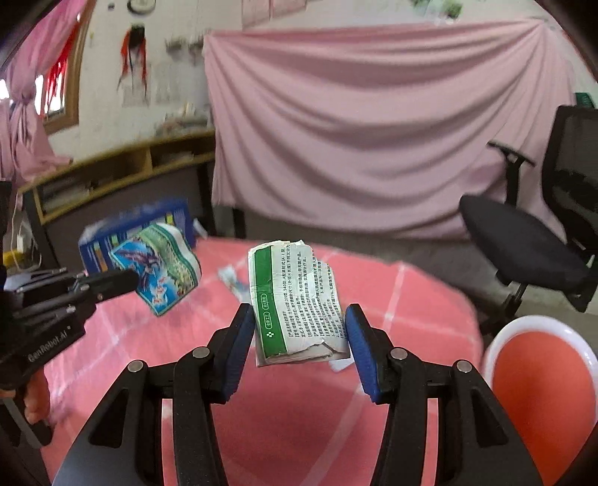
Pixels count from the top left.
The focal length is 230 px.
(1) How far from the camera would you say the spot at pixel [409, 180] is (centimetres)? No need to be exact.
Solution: 83 centimetres
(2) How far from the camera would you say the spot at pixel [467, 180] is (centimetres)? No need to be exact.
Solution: 70 centimetres
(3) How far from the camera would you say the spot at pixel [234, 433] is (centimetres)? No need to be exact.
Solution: 11 centimetres
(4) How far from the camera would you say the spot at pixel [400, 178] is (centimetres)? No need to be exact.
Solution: 84 centimetres
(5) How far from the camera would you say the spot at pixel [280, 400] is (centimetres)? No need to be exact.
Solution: 14 centimetres
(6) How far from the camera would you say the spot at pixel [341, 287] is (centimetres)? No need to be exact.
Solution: 27 centimetres
